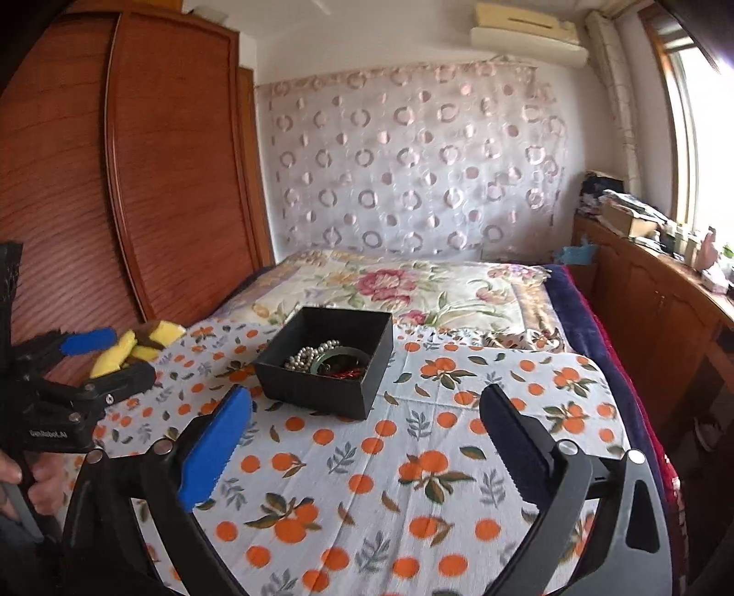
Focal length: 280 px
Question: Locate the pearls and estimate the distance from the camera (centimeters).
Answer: <312, 353>, 33.9 cm

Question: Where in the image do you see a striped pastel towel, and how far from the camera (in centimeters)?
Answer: Can't see any striped pastel towel.

